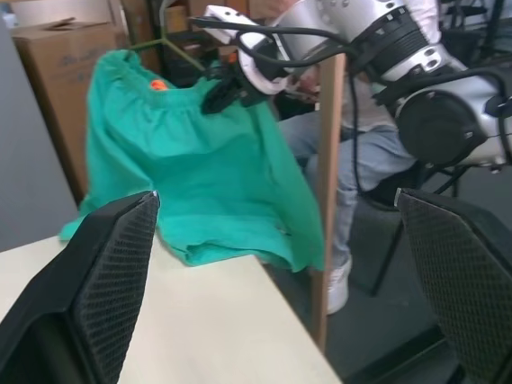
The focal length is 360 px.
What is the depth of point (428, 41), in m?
0.310
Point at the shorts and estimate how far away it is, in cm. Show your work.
Pixel: (198, 174)
Edges: (85, 143), (309, 188)
Span in the image = sqrt((309 - 85)**2 + (188 - 143)**2) = 228 px
Real span ~ 32.1 cm
Depth = focal length * real span / span in the image = 360 * 32.1 / 228 = 50.7 cm
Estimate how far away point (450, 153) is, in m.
0.300
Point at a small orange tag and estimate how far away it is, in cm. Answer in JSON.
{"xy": [154, 85], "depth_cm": 48.3}
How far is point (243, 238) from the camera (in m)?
0.450
